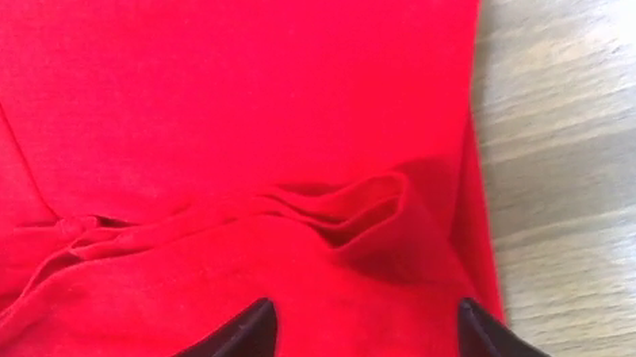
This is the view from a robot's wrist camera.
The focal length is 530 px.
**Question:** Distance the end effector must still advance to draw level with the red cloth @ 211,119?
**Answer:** 2.8 inches

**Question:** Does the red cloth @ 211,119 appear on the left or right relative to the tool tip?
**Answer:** left

